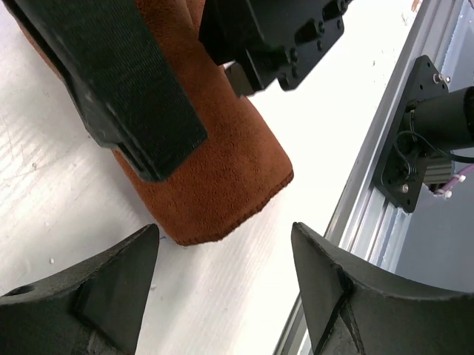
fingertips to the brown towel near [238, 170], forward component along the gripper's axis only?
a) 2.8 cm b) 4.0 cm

a

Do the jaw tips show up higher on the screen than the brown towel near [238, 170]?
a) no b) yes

a

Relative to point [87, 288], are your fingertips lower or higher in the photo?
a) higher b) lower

a

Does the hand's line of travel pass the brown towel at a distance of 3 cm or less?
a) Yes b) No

a

